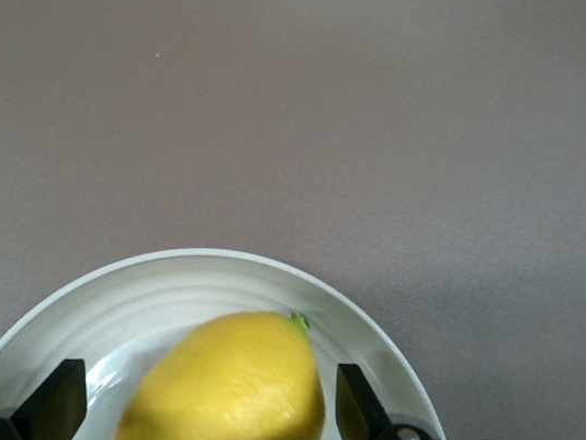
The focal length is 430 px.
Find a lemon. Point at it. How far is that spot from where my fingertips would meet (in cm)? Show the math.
Where the fingertips would meet: at (211, 383), depth ≈ 16.4 cm
Lemon: at (228, 409), depth ≈ 12.2 cm
Forward = object depth − fingertip depth = 12.2 − 16.4 = -4.2 cm
Right of the fingertips ≈ 0.8 cm
Down from the fingertips ≈ -0.9 cm
Straight-line distance = √(forward² + right² + down²) = √((-4.2)² + 0.8² + (-0.9)²) = 4.4 cm
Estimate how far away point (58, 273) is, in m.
0.193
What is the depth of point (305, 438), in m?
0.126
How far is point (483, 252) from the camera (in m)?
0.210
